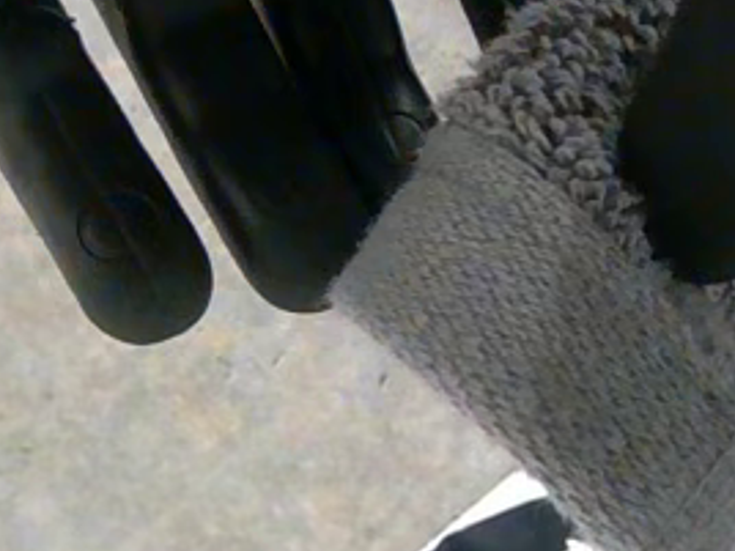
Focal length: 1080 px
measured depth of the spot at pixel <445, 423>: 67.5 cm
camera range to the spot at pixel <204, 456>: 65.9 cm
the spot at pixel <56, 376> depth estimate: 64.9 cm
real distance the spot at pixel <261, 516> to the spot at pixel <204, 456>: 5.2 cm
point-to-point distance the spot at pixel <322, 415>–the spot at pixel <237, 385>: 5.5 cm
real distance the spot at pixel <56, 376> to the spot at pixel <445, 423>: 23.7 cm
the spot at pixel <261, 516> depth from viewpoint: 66.4 cm
